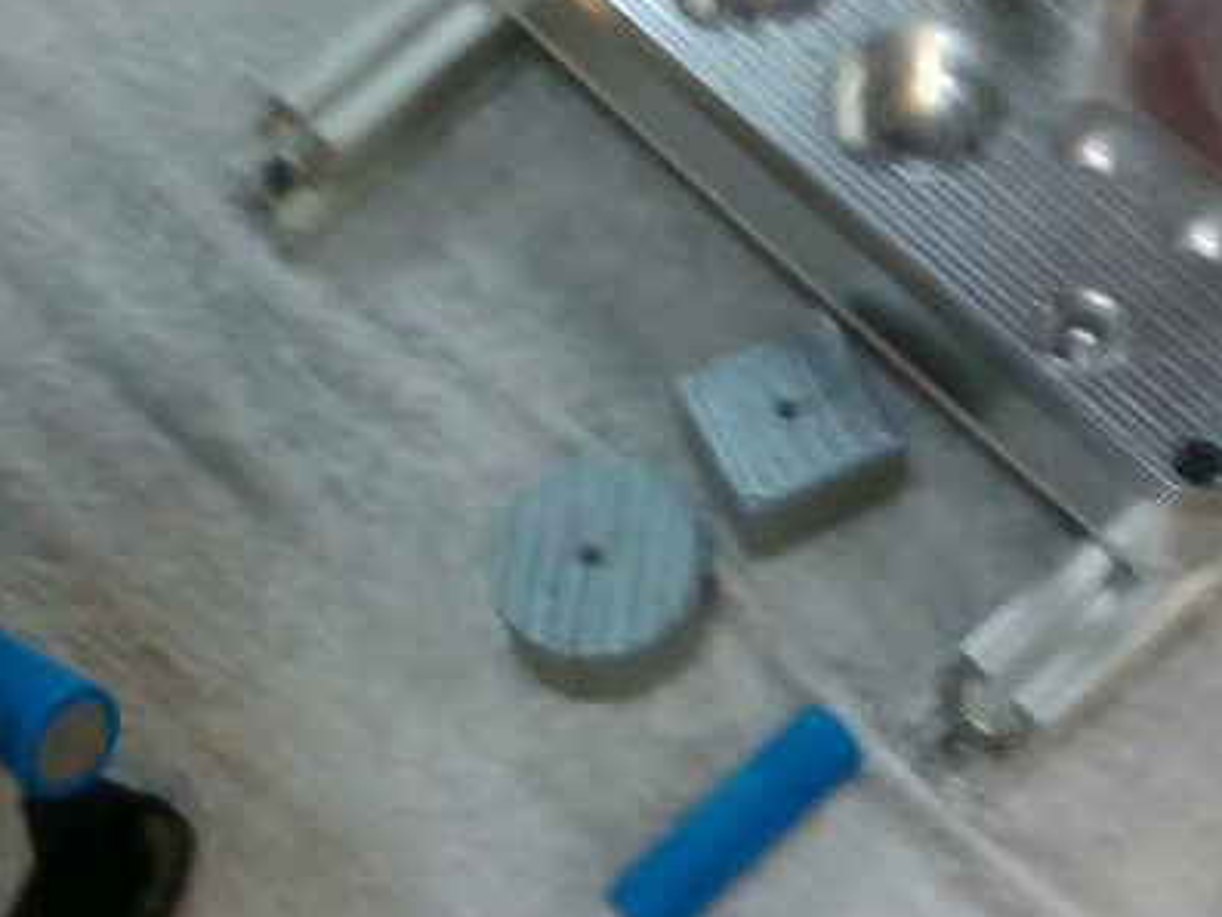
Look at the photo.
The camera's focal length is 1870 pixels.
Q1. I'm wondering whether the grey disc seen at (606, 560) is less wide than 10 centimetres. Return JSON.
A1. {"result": true}

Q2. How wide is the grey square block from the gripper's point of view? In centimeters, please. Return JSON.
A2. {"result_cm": 4.3}

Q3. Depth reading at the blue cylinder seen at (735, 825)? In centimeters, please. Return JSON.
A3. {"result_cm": 40.8}

